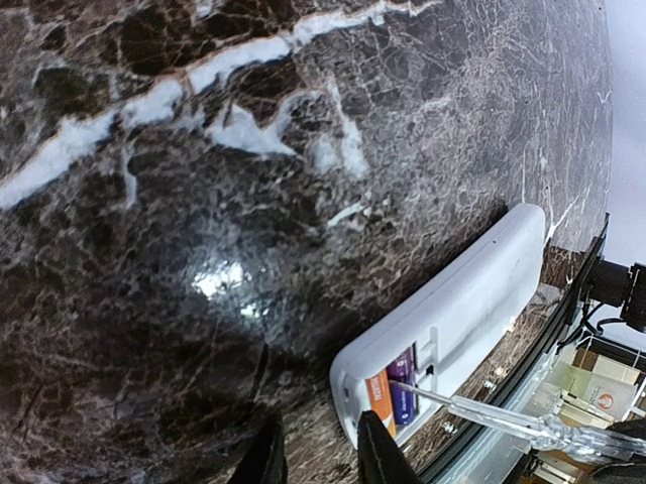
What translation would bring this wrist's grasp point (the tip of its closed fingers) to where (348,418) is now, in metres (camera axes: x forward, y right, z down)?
(0.005, 0.008, 0.000)

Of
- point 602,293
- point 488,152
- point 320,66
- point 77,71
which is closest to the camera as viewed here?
point 77,71

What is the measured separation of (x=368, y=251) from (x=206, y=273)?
0.048m

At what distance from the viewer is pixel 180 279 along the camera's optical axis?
67 mm

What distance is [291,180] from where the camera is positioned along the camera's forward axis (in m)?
0.078

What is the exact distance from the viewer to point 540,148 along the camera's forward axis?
0.171 meters

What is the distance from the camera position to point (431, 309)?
0.105 meters

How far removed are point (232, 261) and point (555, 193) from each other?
23.7cm

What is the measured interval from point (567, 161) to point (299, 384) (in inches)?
10.29

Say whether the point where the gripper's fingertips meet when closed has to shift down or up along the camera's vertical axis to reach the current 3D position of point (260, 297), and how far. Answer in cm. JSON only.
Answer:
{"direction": "up", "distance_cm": 4.1}

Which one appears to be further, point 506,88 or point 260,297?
point 506,88

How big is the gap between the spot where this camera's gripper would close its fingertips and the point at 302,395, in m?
0.011

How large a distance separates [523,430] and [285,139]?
0.114m

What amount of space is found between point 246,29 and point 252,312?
0.207 feet

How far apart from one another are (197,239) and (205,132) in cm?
2.1

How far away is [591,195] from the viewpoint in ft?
1.065

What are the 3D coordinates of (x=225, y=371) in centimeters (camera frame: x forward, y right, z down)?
(7.9, -2.2, 3.1)

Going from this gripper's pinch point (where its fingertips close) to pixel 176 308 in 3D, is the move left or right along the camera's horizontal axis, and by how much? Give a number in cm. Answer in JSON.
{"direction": "left", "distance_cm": 3.1}

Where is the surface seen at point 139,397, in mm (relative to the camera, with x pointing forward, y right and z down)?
(67, -40, 35)

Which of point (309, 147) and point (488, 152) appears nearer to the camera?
point (309, 147)

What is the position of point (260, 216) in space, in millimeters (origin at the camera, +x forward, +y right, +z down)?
(75, -12, -6)

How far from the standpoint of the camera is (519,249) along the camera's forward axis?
12.9 cm

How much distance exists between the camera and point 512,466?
0.518 m

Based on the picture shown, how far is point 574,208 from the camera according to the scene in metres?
0.264

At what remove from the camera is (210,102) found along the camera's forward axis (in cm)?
6.2

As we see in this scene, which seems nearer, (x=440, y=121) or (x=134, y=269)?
(x=134, y=269)

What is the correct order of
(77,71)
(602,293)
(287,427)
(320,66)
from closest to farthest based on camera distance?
(77,71) → (320,66) → (287,427) → (602,293)
